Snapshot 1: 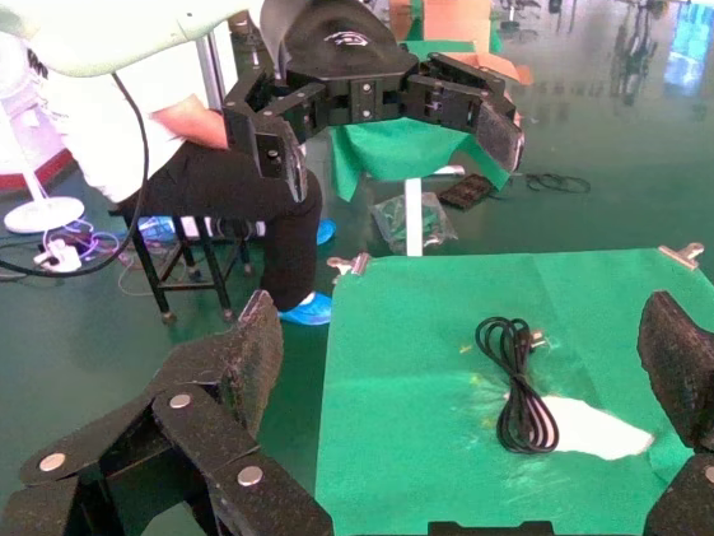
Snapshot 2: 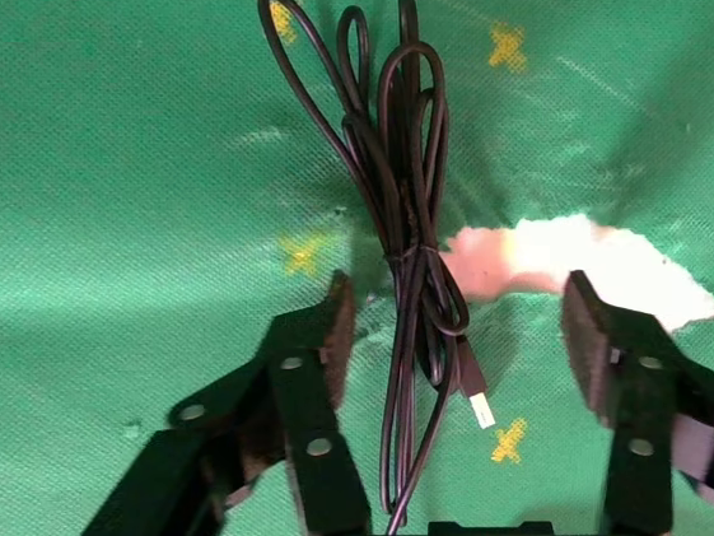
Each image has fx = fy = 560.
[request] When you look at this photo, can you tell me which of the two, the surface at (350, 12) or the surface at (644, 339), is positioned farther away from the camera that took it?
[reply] surface at (350, 12)
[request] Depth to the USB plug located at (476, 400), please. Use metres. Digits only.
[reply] 0.17
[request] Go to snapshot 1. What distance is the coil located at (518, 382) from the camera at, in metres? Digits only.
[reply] 0.66
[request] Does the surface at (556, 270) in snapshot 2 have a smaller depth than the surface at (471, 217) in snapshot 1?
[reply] Yep
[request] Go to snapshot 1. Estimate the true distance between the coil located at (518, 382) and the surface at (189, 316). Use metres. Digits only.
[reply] 1.48
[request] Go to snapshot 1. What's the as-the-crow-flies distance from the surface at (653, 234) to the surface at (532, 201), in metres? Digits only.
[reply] 0.49
